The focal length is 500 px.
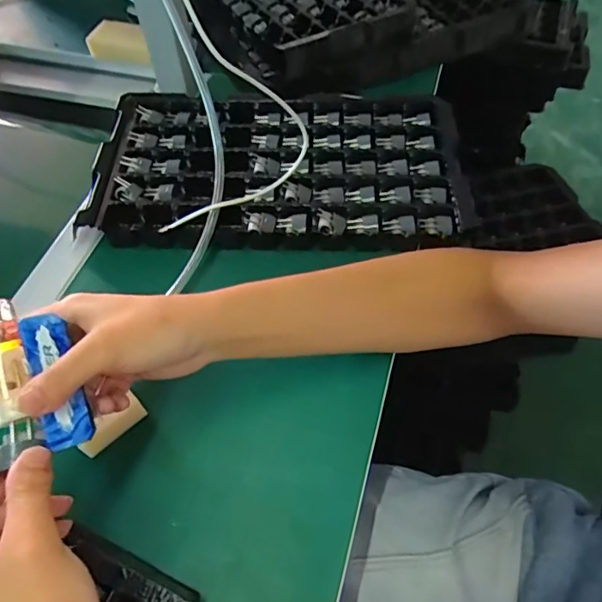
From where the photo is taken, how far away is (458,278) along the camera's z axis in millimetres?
377

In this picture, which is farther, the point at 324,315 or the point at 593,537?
the point at 593,537

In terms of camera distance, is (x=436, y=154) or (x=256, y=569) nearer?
(x=256, y=569)

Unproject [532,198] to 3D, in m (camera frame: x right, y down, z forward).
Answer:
(0.318, -0.141, 0.691)

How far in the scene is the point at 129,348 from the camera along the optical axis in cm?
29.6

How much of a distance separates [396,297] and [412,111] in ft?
0.919

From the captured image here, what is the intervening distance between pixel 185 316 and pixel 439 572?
0.288m

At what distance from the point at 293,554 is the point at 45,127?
0.597m

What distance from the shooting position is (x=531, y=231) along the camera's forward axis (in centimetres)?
65.7

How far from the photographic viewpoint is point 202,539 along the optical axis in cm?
34.0

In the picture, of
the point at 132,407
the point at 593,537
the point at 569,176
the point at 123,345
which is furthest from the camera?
the point at 569,176

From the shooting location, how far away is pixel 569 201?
0.657m

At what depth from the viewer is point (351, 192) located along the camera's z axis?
19.15 inches

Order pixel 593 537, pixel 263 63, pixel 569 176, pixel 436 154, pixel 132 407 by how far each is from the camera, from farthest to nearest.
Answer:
pixel 569 176, pixel 263 63, pixel 436 154, pixel 593 537, pixel 132 407

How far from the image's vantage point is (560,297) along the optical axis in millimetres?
344

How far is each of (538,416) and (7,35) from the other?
1.071 m

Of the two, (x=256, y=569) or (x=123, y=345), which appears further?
(x=256, y=569)

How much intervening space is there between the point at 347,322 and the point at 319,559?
0.162 m

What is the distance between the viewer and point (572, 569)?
405 millimetres

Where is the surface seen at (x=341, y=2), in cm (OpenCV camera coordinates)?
(5.1, -37.2, 62.6)

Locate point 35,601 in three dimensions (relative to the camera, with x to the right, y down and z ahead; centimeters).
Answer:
(-11.9, 13.4, 22.5)

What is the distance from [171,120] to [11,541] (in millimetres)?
437

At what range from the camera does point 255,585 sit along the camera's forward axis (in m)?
0.330
